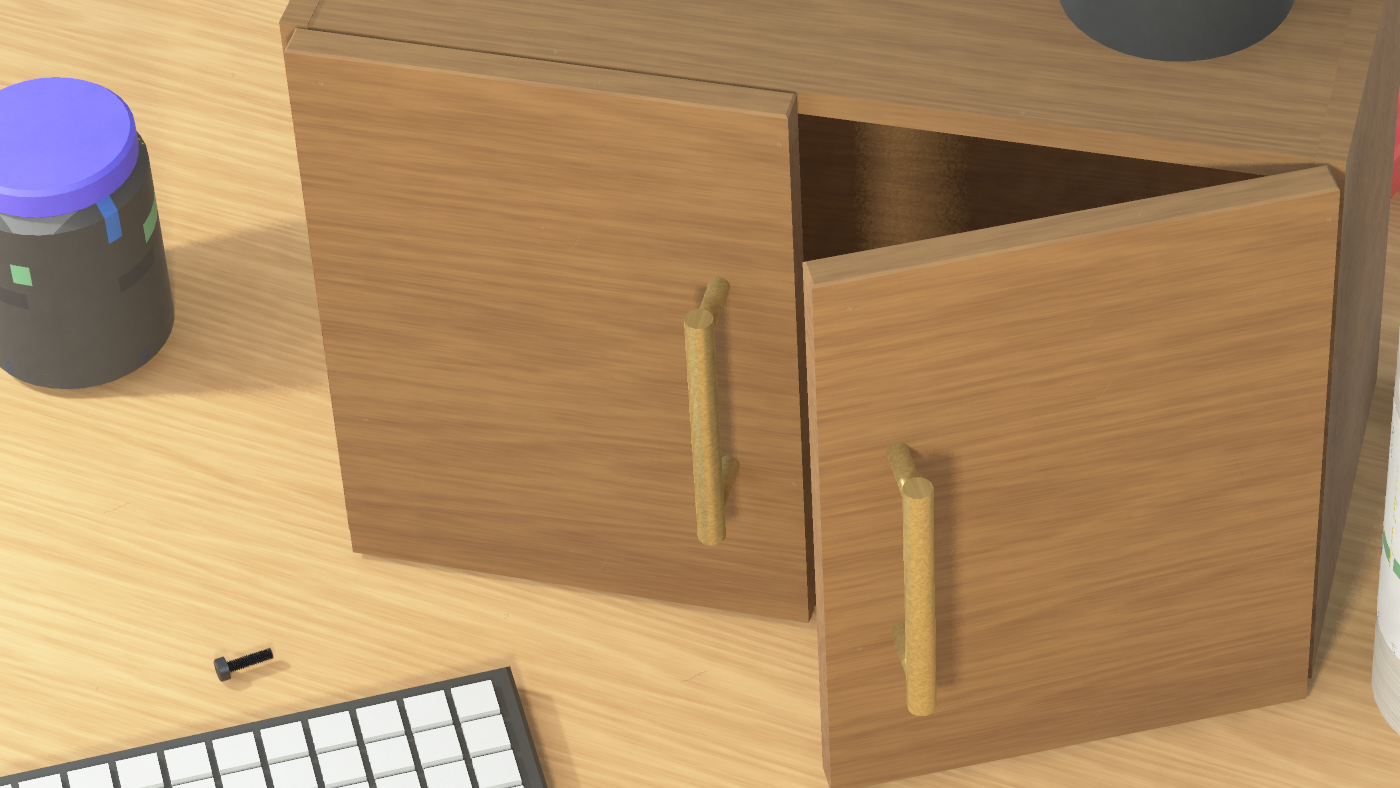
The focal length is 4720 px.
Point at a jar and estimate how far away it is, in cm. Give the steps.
Pixel: (77, 238)
Edge pixels: (86, 387), (87, 81)
Apparent size = sqrt((87 - 86)**2 + (387 - 81)**2) = 306 px
True size ~ 13.0 cm
Distance = focal length * true size / apparent size = 4720 * 13.0 / 306 = 200.5 cm
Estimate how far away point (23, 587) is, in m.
1.919
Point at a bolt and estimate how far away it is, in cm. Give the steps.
Pixel: (240, 663)
Edge pixels: (216, 671), (271, 652)
Apparent size = sqrt((271 - 216)**2 + (671 - 652)**2) = 58 px
True size ~ 2.3 cm
Distance = focal length * true size / apparent size = 4720 * 2.3 / 58 = 187.2 cm
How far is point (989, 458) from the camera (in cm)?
170.9
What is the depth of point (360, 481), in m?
1.890
